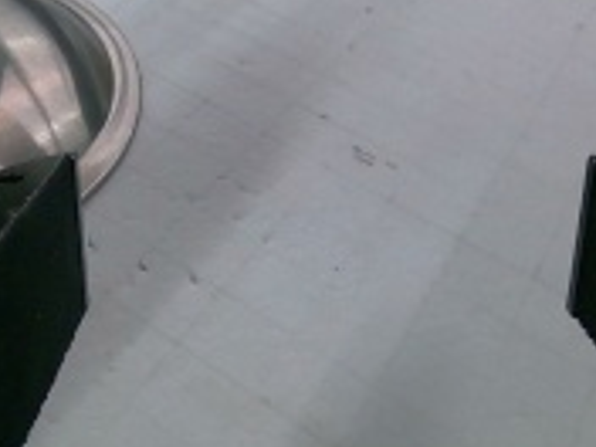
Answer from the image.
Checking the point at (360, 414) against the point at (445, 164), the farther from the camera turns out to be the point at (445, 164).
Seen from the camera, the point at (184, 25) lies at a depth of 27.2 cm.
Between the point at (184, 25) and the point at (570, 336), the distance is 17.0 cm.
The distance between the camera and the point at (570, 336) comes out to 21.0 cm.
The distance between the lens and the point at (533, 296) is 21.7 cm.
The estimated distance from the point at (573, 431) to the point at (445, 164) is 9.1 cm.
